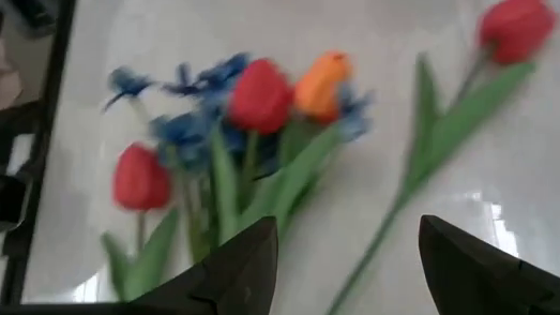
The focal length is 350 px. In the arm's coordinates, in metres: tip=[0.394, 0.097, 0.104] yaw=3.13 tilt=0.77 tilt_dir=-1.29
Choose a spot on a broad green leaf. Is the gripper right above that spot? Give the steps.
Broad green leaf: pixel (147, 269)
Going straight down, the gripper lands at: (381, 267)
Gap right in the image ≈ -0.146 m
Gap up in the image ≈ -0.001 m
Image right, in the arm's axes = (cos(yaw), sin(yaw)) = (cos(3.13), sin(3.13)) = (-1.000, 0.012)
Image up, in the arm's axes = (-sin(yaw), cos(yaw)) = (-0.012, -1.000)
Move = gap right × image right + gap up × image up = -0.146 × (-1.000, 0.012) + (-0.001) × (-0.012, -1.000) = (0.146, -0.001) m
New position = tip + move = (0.394, 0.097) + (0.146, -0.001) = (0.540, 0.096) m
Length of the move = √(0.146² + (-0.001)²) = 0.146 m
Lined up (within 0.02 m)? 0.146 ≥ 0.02, so no
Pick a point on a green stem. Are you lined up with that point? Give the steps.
Green stem: pixel (382, 231)
Going straight down, the gripper lands at: (381, 267)
Gap right in the image ≈ 0.003 m
Gap up in the image ≈ 0.020 m
Image right, in the arm's axes = (cos(yaw), sin(yaw)) = (cos(3.13), sin(3.13)) = (-1.000, 0.012)
Image up, in the arm's axes = (-sin(yaw), cos(yaw)) = (-0.012, -1.000)
Move = gap right × image right + gap up × image up = 0.003 × (-1.000, 0.012) + 0.020 × (-0.012, -1.000) = (-0.003, -0.020) m
New position = tip + move = (0.394, 0.097) + (-0.003, -0.020) = (0.391, 0.077) m
Length of the move = √((-0.003)² + (-0.020)²) = 0.02022 m
Lined up (within 0.02 m)? 0.02022 ≥ 0.02, so no
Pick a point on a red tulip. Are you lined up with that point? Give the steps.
Red tulip: pixel (142, 178)
Going straight down, the gripper lands at: (381, 267)
Gap right in the image ≈ -0.148 m
Gap up in the image ≈ 0.055 m
Image right, in the arm's axes = (cos(yaw), sin(yaw)) = (cos(3.13), sin(3.13)) = (-1.000, 0.012)
Image up, in the arm's axes = (-sin(yaw), cos(yaw)) = (-0.012, -1.000)
Move = gap right × image right + gap up × image up = -0.148 × (-1.000, 0.012) + 0.055 × (-0.012, -1.000) = (0.147, -0.057) m
New position = tip + move = (0.394, 0.097) + (0.147, -0.057) = (0.541, 0.040) m
Length of the move = √(0.147² + (-0.057)²) = 0.158 m
Lined up (within 0.02 m)? 0.158 ≥ 0.02, so no
